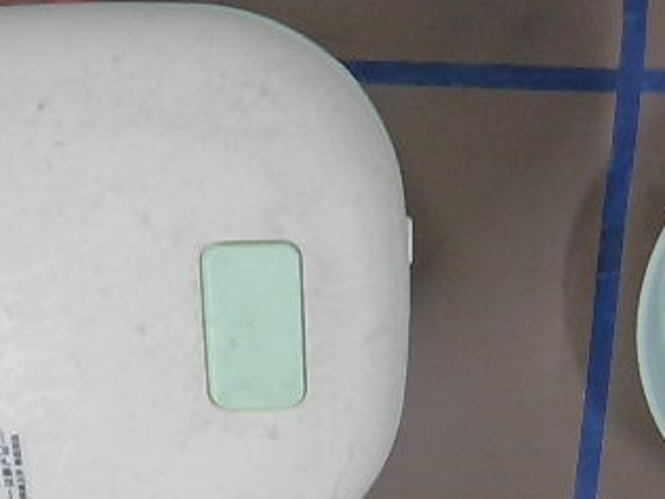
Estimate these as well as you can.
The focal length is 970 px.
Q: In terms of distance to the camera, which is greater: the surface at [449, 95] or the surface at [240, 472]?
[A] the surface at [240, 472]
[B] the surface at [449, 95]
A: B
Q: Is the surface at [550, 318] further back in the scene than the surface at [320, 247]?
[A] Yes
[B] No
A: A
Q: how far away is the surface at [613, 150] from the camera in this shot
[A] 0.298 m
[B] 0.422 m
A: B
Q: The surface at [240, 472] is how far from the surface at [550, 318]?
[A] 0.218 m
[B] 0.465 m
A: A
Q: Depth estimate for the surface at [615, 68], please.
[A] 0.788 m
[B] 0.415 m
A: B
